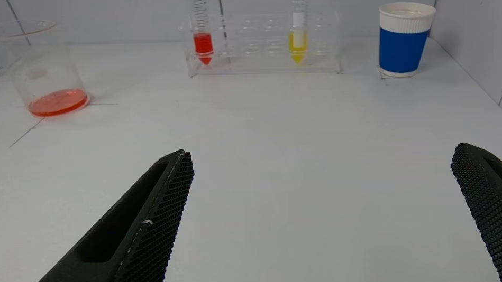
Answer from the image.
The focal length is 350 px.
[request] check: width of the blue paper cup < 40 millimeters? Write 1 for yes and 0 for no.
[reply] 0
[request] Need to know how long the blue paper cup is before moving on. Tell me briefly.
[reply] Roughly 108 millimeters.
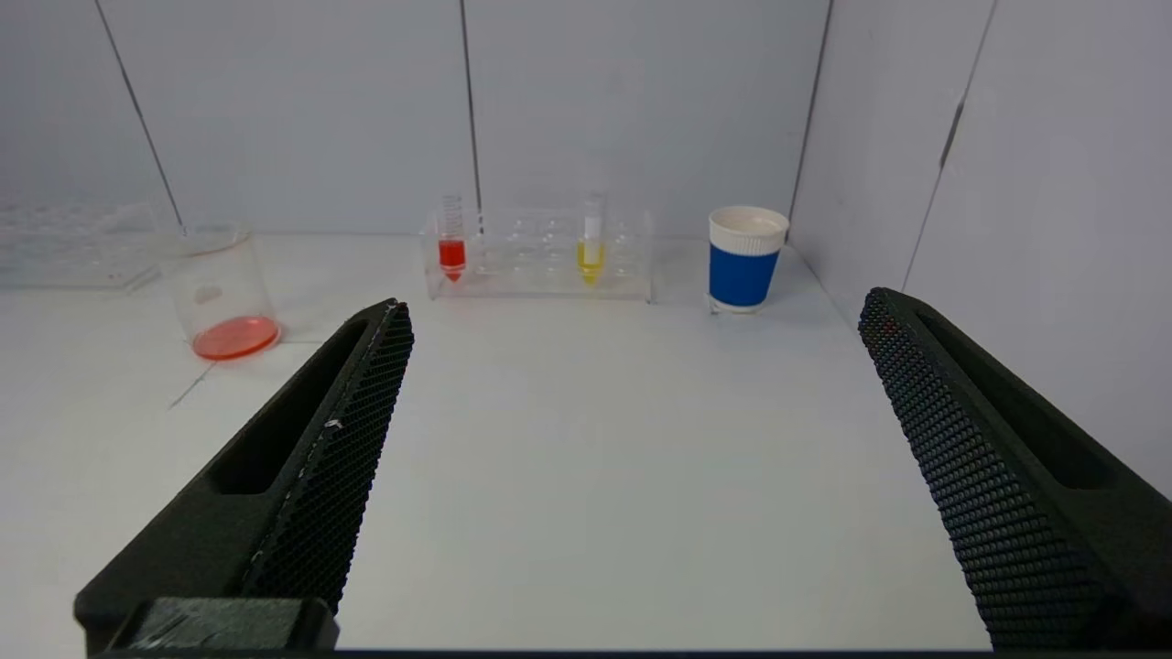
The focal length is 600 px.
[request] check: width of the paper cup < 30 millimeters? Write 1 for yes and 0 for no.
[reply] 0
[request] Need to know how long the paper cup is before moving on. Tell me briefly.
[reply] Roughly 108 millimeters.
